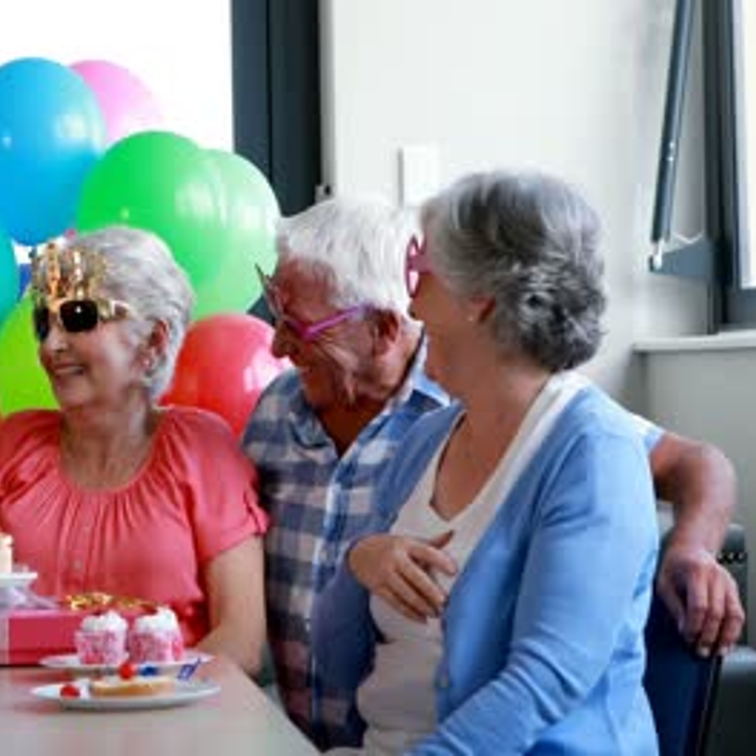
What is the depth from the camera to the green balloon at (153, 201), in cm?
327.7
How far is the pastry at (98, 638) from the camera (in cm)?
216.4
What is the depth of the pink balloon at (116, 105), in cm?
362.3
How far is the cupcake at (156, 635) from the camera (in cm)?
216.4
